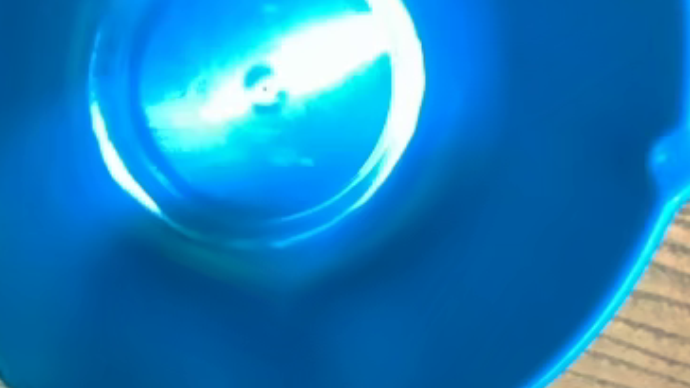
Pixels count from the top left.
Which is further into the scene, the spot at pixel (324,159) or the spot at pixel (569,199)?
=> spot at pixel (324,159)
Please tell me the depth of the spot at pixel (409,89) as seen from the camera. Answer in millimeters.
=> 109
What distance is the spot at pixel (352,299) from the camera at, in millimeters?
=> 99
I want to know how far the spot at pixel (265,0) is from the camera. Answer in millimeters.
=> 100
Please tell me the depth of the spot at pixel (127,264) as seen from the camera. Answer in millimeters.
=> 92
